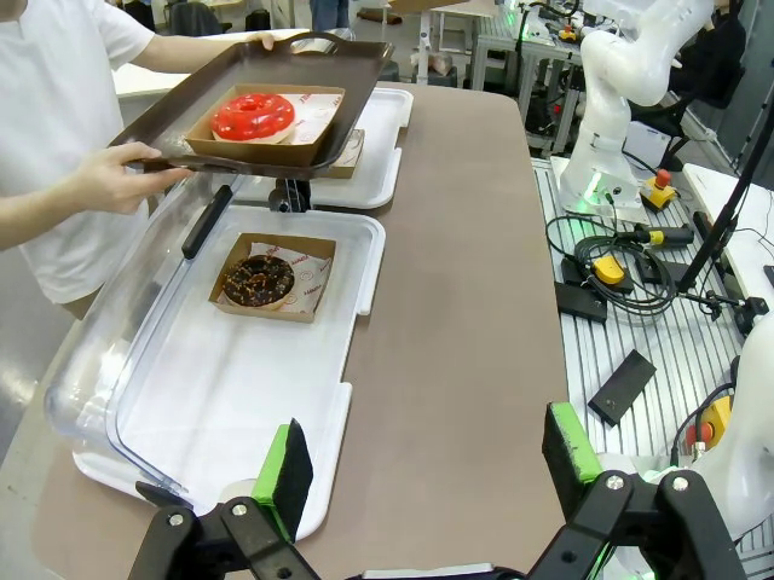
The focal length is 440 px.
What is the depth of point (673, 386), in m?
0.65
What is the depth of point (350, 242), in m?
0.62
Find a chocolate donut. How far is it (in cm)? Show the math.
Location: (259, 283)
Edges: (225, 278), (293, 284)
Span in pixels = sqrt((293 - 225)**2 + (284 - 278)**2) = 68 px
Actual span ~ 9.0 cm
Distance from the camera = focal length * actual span / span in pixels = 440 * 9.0 / 68 = 58.2 cm
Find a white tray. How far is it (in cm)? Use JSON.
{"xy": [369, 190], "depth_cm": 71.0}
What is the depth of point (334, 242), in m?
0.60
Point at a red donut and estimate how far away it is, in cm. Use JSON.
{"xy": [254, 117], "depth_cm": 47.3}
